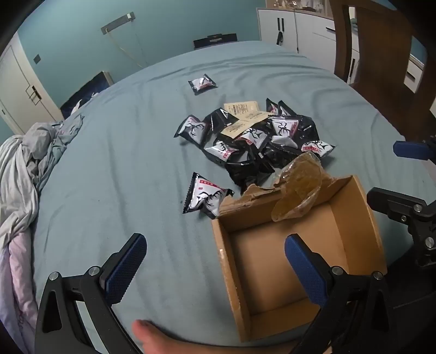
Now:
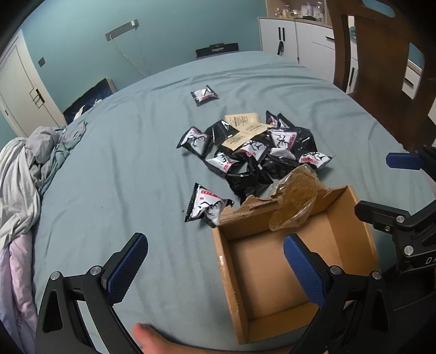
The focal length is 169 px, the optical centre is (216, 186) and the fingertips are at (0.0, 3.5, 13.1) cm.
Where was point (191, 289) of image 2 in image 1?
[192, 283]
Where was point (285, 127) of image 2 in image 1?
[286, 114]
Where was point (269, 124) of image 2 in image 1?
[269, 111]
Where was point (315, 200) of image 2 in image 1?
[319, 189]
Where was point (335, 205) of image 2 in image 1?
[339, 195]
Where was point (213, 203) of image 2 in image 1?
[212, 193]
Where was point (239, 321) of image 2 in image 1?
[241, 319]
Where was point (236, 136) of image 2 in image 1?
[236, 123]
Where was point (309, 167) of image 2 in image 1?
[313, 155]
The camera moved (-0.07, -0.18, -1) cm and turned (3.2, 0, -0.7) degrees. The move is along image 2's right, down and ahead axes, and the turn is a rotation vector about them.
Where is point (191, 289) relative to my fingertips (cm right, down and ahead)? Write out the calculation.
In image 1: (192, 283)
Lens distortion: too large to triangulate
Estimated depth ~ 20.0 cm
Right of the camera ~ -3.4 cm
Down from the camera ~ 14.2 cm
Offset = (right, down, depth) - fingertips = (-3.4, 14.2, 20.0) - (0.0, 3.5, 13.1) = (-3.4, 10.7, 6.9) cm
Between the fingers? no
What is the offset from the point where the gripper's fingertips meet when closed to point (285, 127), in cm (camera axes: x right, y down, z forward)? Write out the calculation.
In image 1: (286, 114)
Lens distortion: too large to triangulate
Estimated depth ~ 27.3 cm
Right of the camera ~ 12.4 cm
Down from the camera ~ -10.7 cm
Offset = (right, down, depth) - fingertips = (12.4, -10.7, 27.3) - (0.0, 3.5, 13.1) = (12.4, -14.2, 14.2) cm
Between the fingers? no
